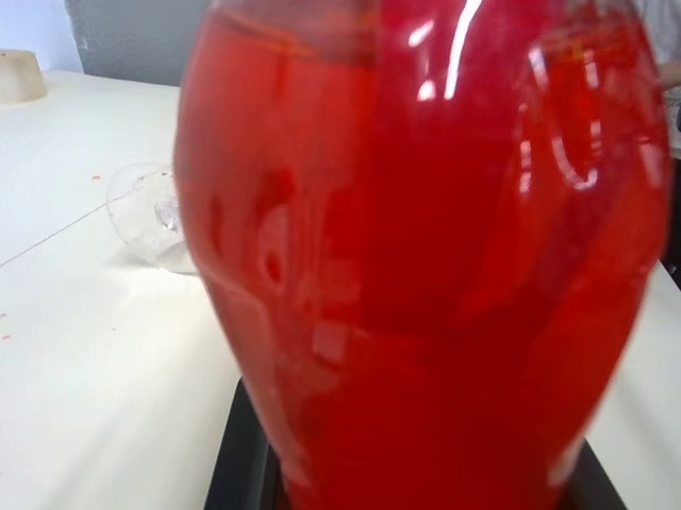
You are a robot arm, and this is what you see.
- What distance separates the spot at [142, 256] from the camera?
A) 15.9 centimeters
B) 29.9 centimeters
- B
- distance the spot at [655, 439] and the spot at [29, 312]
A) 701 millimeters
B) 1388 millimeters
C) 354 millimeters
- C
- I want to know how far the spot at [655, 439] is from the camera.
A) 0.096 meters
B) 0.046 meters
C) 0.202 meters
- C
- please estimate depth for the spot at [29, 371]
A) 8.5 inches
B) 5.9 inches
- A
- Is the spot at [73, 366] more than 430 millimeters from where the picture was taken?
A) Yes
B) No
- B
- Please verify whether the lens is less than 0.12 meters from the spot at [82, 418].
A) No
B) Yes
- A
